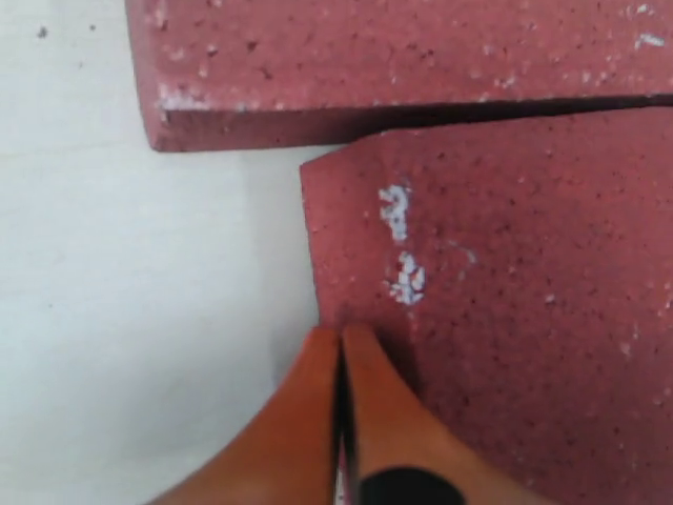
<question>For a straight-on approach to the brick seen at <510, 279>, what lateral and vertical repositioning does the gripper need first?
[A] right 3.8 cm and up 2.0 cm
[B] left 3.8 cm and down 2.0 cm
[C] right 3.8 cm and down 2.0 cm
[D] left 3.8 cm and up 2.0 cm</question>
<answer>A</answer>
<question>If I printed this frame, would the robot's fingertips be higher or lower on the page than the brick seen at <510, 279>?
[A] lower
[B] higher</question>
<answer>A</answer>
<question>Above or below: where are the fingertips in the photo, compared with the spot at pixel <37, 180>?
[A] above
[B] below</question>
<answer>B</answer>
